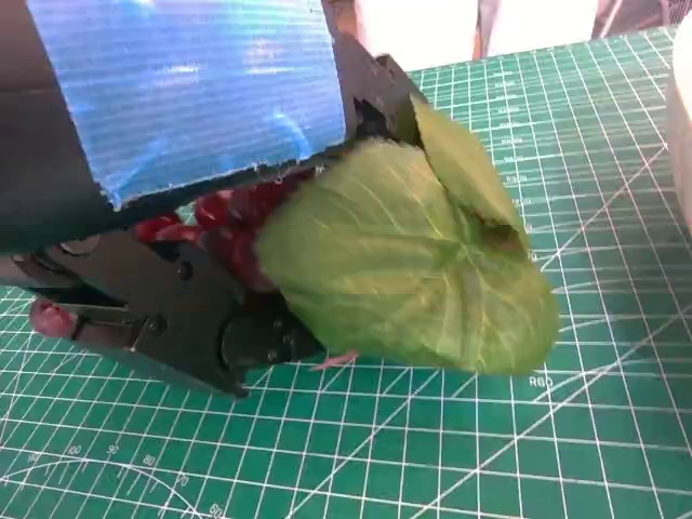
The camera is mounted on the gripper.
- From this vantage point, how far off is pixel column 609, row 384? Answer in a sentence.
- Pixel column 609, row 384 sits 11.8 cm from the camera.
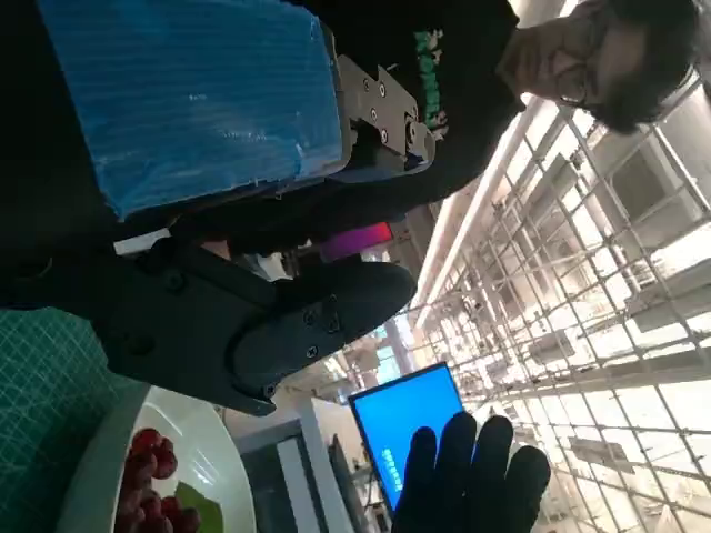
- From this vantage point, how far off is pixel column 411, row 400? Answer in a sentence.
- Pixel column 411, row 400 sits 151.0 cm from the camera.
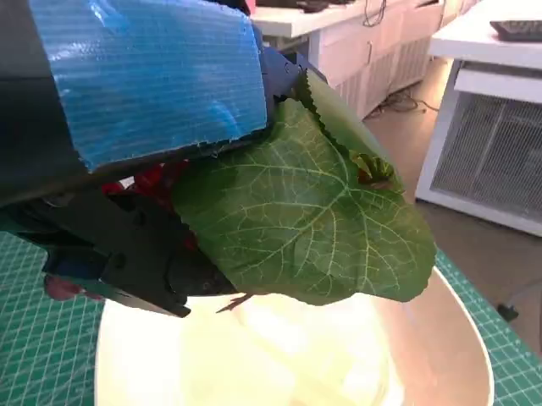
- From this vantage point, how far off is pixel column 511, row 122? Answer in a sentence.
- Pixel column 511, row 122 sits 108.4 cm from the camera.
